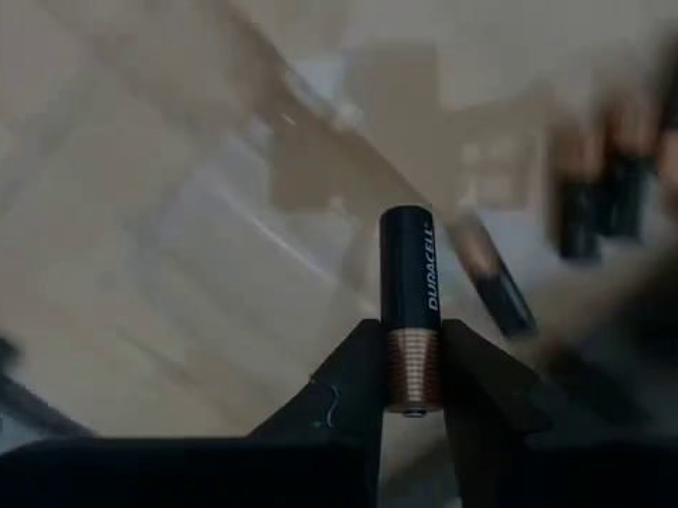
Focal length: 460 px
How far does the copper-and-black Duracell battery @ (408, 328) lie from the point of view of this shot (metres)? No need to be exact. Format: JSON
Answer:
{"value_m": 0.10}
How far does the point at (591, 86) lie from the point of view of this shot (metres)? No need to be exact. Format: JSON
Answer:
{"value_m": 0.15}
How far does the point at (390, 271) lie from the point of view of this shot (metres)? No need to be exact. Format: JSON
Answer:
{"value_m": 0.11}
How far does the point at (139, 51) lie from the point of view of this shot (metres)? No need to be exact. Format: JSON
Answer:
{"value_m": 0.16}
How far does the point at (517, 160) lie from the point of view of this shot (metres)? No need to be exact. Format: JSON
Answer:
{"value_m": 0.16}
How far does the point at (50, 361) lie from the point of view of this shot (metres)? No need to be exact. Format: JSON
Answer:
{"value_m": 0.22}
For this image, determine the depth of the point at (147, 347). I need it in metres. No need to be exact. Format: JSON
Answer:
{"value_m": 0.21}
